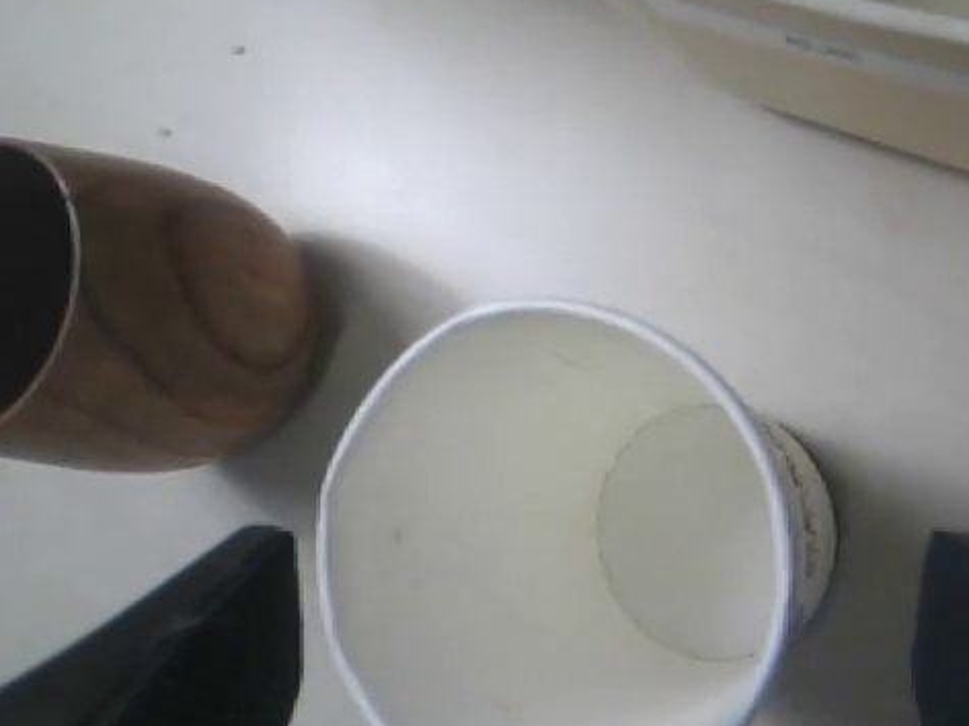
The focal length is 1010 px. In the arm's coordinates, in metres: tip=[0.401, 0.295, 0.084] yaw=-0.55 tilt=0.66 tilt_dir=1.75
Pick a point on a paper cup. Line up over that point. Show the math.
Paper cup: pixel (577, 552)
Spot straight below the gripper: (815, 543)
Error right in the picture ≈ -0.053 m
Error up in the picture ≈ -0.005 m
Picture right, in the arm's axes = (cos(yaw), sin(yaw)) = (cos(-0.55), sin(-0.55)) = (0.853, -0.523)
Picture up, in the arm's axes = (-sin(yaw), cos(yaw)) = (0.523, 0.853)
Move = error right * picture right + error up * picture up = -0.053 * (0.853, -0.523) + (-0.005) * (0.523, 0.853) = (-0.048, 0.023) m
Goal = tip + move = (0.401, 0.295) + (-0.048, 0.023) = (0.353, 0.318) m
Distance to move = sqrt((-0.048)^2 + 0.023^2) = 0.053 m
Lined up already (within 0.02 m)? 0.053 >= 0.02, so no
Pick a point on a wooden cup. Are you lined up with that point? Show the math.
Wooden cup: pixel (140, 323)
Spot straight below the gripper: (815, 543)
Error right in the picture ≈ -0.127 m
Error up in the picture ≈ 0.042 m
Picture right, in the arm's axes = (cos(yaw), sin(yaw)) = (cos(-0.55), sin(-0.55)) = (0.853, -0.523)
Picture up, in the arm's axes = (-sin(yaw), cos(yaw)) = (0.523, 0.853)
Move = error right * picture right + error up * picture up = -0.127 * (0.853, -0.523) + 0.042 * (0.523, 0.853) = (-0.086, 0.102) m
Goal = tip + move = (0.401, 0.295) + (-0.086, 0.102) = (0.315, 0.397) m
Distance to move = sqrt((-0.086)^2 + 0.102^2) = 0.133 m
Lined up (within 0.02 m)? 0.133 >= 0.02, so no
